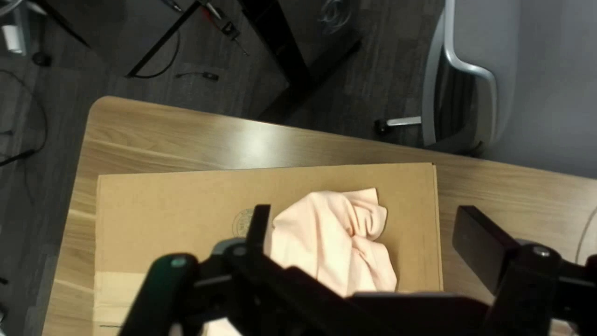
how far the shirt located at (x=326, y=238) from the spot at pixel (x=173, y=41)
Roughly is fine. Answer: It's about 152 centimetres.
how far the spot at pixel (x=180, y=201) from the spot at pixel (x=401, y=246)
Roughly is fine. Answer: It's about 29 centimetres.
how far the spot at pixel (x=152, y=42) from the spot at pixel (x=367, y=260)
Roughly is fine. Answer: It's about 46 centimetres.
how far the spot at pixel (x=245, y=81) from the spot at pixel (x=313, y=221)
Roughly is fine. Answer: It's about 125 centimetres.
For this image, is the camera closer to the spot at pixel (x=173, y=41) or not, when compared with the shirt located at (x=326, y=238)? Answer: No.
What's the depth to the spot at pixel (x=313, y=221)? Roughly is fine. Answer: Around 38 centimetres.
